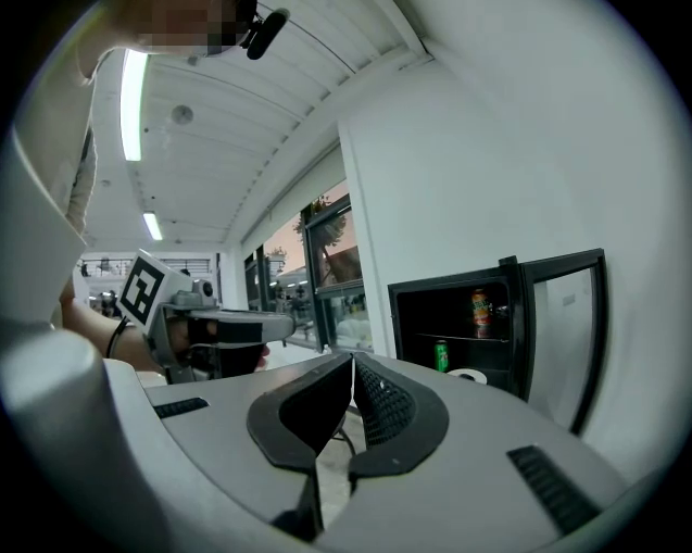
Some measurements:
How far does the spot at column 228, row 247 lie from the point of view of this shot? 11.6 feet
Range to the spot at column 343, row 148? 3.6 feet
Please report the distance between the lens and the spot at column 326, row 224. 5.5 feet
Let me know the depth of the spot at column 426, row 233. 2.4 feet
Where along the depth axis is the spot at column 221, row 233, counting from the camera? 11.0 feet
Does the spot at column 294, row 268 or the spot at column 215, row 266 sit farther from the camera? the spot at column 215, row 266
how far away is the spot at column 326, row 224 from the spot at column 228, row 247 10.7 feet
